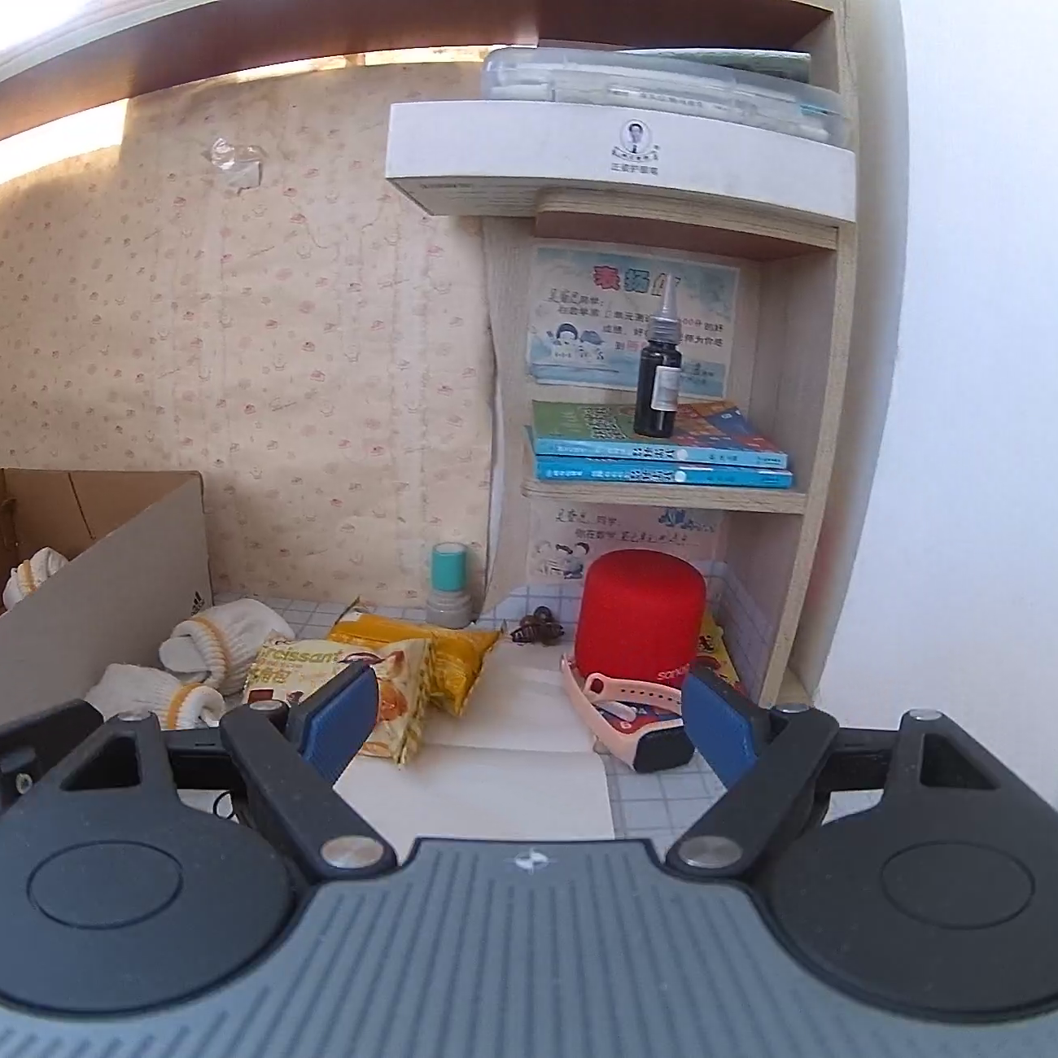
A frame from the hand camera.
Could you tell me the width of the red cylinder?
Around 7.3 cm.
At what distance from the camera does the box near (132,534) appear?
Around 31.6 cm.
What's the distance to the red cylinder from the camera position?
Around 34.5 cm.
